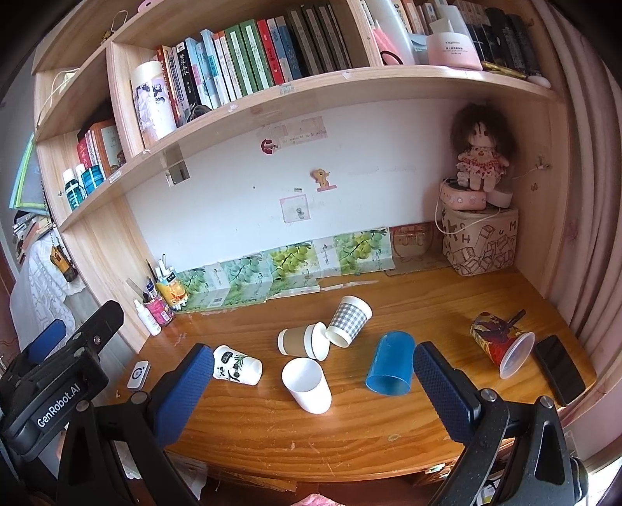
the panda cup at (236, 370) range from camera = 403 mm
dist the doll at (481, 159) to the surface at (460, 316) = 361 mm
which farther the white cup at (307, 384) vs the brown cup at (302, 343) = the brown cup
line length the panda cup at (236, 370) to the white cup at (307, 384) = 154 mm
distance from camera to the wooden desk at (272, 428) = 340 mm
